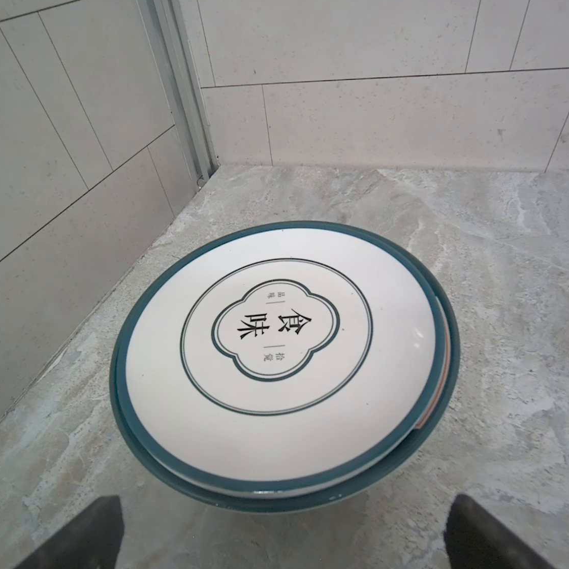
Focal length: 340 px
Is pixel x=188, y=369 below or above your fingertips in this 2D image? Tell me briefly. In the 2D image, pixel x=188, y=369 is above the fingertips.
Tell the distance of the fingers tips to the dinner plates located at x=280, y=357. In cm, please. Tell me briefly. Looks like 9 centimeters.
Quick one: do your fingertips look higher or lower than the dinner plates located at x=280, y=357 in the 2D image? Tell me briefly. In the 2D image, the fingertips appear lower than the dinner plates located at x=280, y=357.
